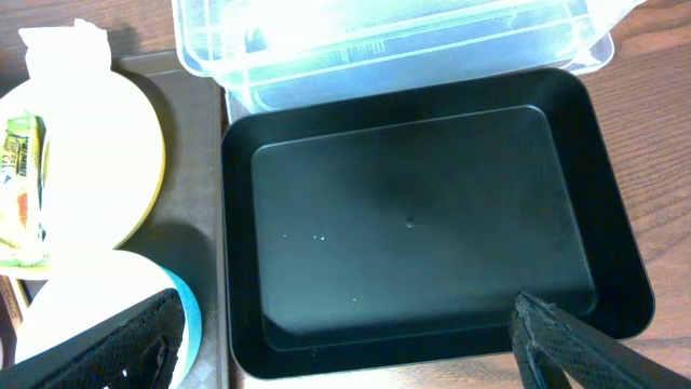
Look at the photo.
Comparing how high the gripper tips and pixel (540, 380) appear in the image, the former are higher.
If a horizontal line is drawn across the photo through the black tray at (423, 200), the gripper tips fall below it.
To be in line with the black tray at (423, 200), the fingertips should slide 64 mm right.
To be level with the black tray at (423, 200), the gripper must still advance 181 mm.
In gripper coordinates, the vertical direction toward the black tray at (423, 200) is down.
